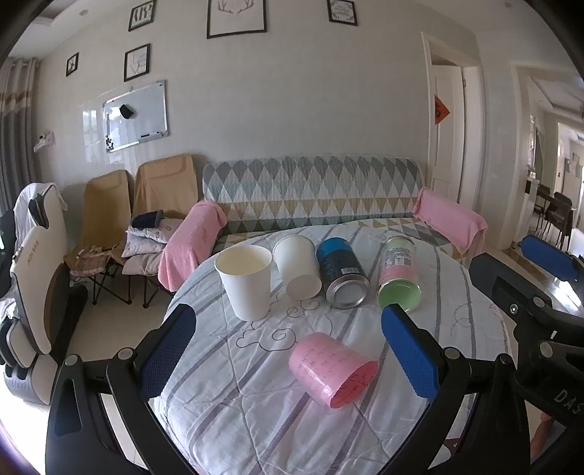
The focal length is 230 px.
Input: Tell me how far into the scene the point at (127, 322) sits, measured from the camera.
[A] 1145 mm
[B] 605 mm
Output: [A]
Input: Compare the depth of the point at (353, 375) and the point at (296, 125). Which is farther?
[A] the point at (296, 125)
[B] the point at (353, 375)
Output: [A]
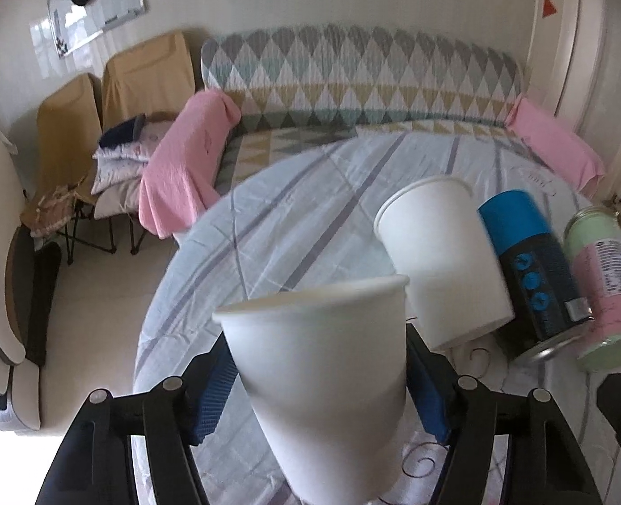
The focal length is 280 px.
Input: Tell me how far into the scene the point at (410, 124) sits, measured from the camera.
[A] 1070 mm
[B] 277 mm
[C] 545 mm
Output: [A]
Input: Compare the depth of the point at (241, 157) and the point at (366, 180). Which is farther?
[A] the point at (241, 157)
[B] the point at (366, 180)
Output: [A]
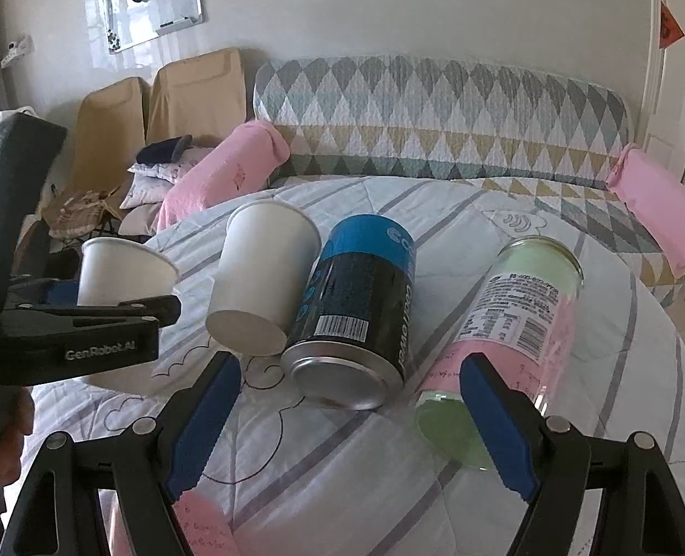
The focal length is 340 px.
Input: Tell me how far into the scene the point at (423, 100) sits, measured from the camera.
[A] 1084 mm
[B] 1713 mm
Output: [A]
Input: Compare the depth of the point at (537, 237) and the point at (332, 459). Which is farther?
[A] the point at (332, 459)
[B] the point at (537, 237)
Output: [B]
